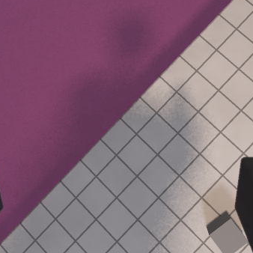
[INFO] the block L/R of the gripper: right
[INFO] the block ahead of fingertips along the tool axis (centimetres): 15.1
